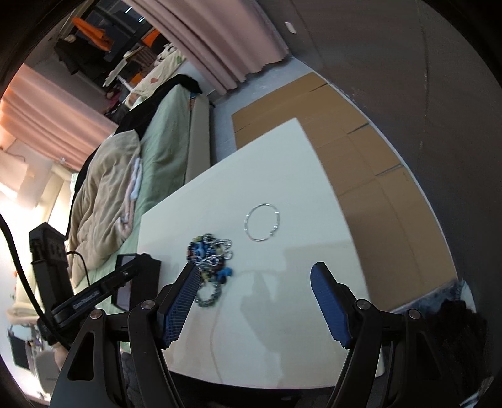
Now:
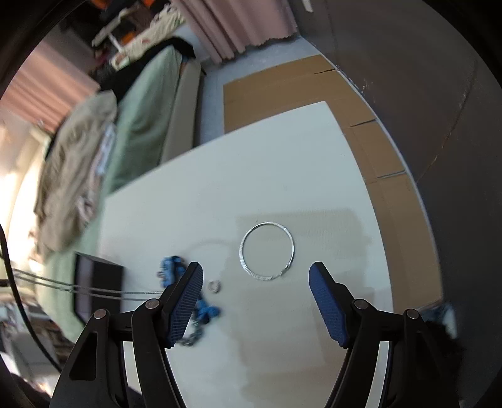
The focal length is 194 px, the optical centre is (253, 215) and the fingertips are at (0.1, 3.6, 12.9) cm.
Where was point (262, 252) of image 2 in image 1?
[260, 224]
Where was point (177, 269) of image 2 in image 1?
[204, 248]
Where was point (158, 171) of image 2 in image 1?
[183, 188]
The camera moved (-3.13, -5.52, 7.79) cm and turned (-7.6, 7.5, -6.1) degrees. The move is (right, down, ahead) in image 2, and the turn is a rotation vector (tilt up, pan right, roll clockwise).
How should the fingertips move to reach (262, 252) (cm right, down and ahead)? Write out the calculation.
In image 1: (260, 224)
Lens distortion: small
Corrected for the turn = (260, 224) rotated by (7.6, -7.5, 6.1) degrees = (235, 198)
Parallax in y = 198 - 252 = -54 px
Pixels from centre = 198 - 215 = -17 px
Depth = (focal length * move down - pixels from centre * move ahead) / parallax = (194 * (-5.52) - (-17) * 7.79) / (-54) = (-1070.88 - (-132.43)) / (-54) = -938.45 / (-54) = 17.4 cm
Right of the camera = (x - centre x) * depth / focal length = (262 - 253) * 17.4 / 194 = 0.8 cm
Down from the camera = (y - centre y) * depth / focal length = (252 - 215) * 17.4 / 194 = 3.3 cm
Offset = (right, down, depth) - fingertips = (0.8, 3.3, 17.4) - (0.1, 3.6, 12.9) = (0.7, -0.3, 4.5) cm
Would the fingertips close on that exact spot? no
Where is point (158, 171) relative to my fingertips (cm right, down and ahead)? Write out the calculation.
In image 1: (183, 188)
Lens distortion: too large to triangulate
Depth ≈ 27.0 cm
Right of the camera ≈ -14.9 cm
Down from the camera ≈ -6.9 cm
Offset = (right, down, depth) - fingertips = (-14.9, -6.9, 27.0) - (0.1, 3.6, 12.9) = (-15.0, -10.5, 14.1) cm
Would the fingertips close on that exact spot? no
